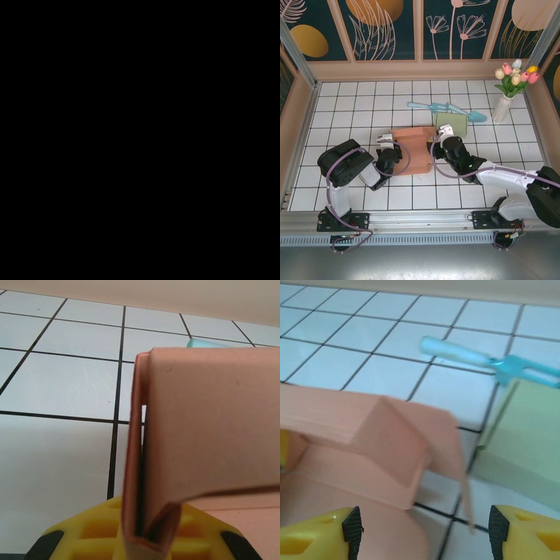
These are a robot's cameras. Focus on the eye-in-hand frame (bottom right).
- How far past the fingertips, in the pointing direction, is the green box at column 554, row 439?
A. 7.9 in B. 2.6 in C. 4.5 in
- C.
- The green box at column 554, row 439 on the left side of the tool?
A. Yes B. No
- B.
